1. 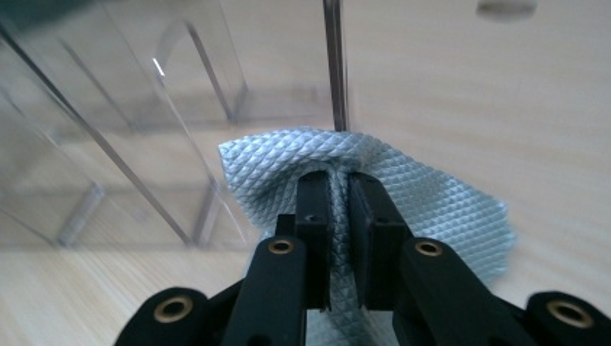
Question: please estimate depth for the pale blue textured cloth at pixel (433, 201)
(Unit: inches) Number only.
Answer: 4.4

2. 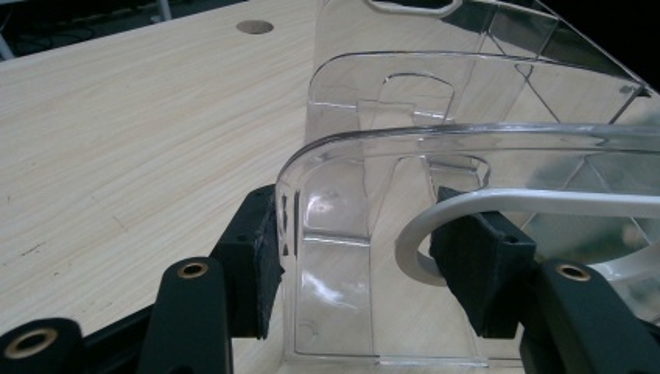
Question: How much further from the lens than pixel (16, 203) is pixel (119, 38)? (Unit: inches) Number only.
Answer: 6.9

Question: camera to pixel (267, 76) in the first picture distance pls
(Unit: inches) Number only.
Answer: 10.7

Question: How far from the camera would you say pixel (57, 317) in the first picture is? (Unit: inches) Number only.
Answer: 5.7

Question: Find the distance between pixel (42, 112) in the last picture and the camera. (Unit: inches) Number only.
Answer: 11.5

